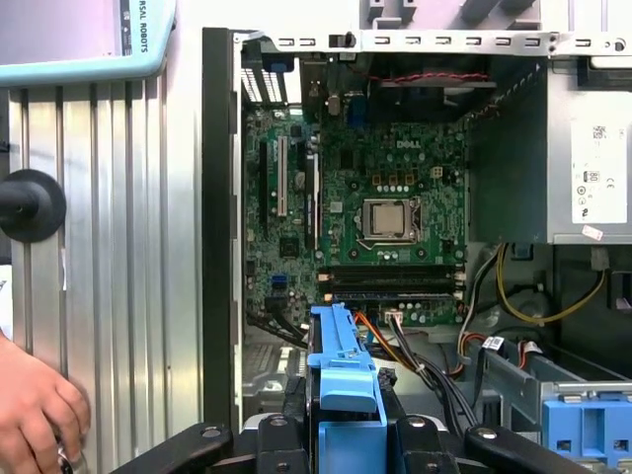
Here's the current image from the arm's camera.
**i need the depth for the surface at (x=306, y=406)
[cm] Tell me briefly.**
Roughly 13.0 centimeters.

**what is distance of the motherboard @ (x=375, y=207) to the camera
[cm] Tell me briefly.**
Around 42.7 centimeters.

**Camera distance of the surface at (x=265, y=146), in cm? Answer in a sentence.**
The depth is 42.3 centimeters.

